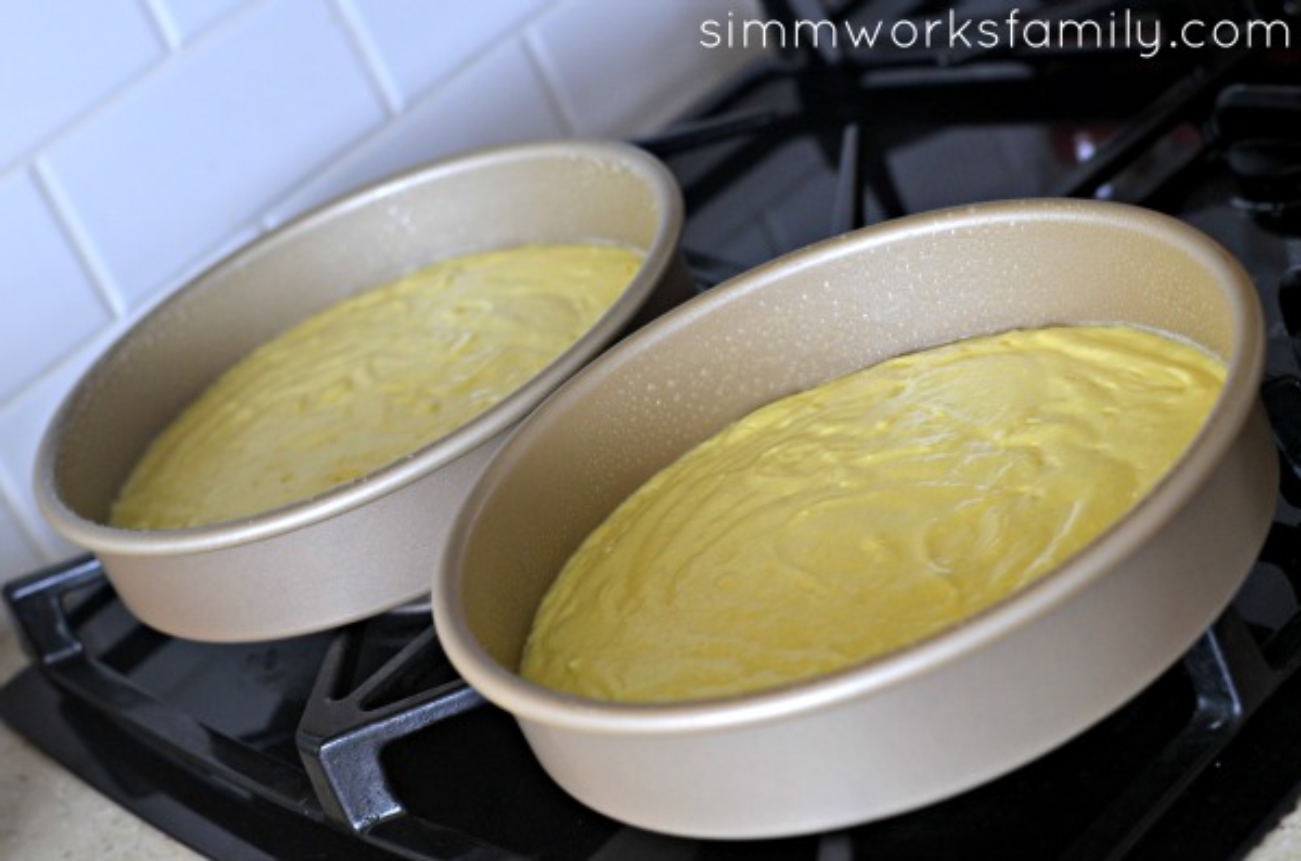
**Estimate the camera's range to the round cake pan at <939, 675>.**
approximately 68.3 centimetres

**real length of the yellow cake batter at <866, 510>?**
approximately 22.6 centimetres

**Give me the longest visible dimension of the round cake pan at <939, 675>.**
approximately 22.9 centimetres

**How far is the yellow cake batter at <866, 510> from where the picture was taken?**
approximately 80.5 centimetres

